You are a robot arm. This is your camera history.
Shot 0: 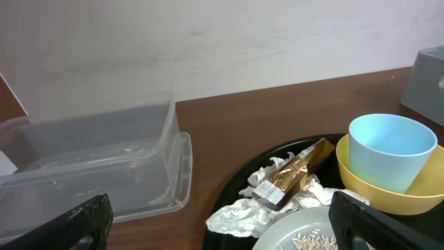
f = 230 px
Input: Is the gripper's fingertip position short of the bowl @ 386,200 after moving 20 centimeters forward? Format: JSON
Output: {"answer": false}
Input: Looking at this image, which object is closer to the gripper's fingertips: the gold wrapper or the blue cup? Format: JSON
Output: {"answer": "gold wrapper"}
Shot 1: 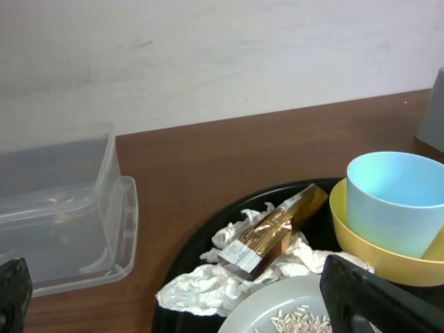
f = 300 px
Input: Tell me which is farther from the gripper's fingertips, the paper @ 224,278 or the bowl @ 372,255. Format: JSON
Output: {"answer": "bowl"}
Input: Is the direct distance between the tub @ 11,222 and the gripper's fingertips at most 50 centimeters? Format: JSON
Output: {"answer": true}
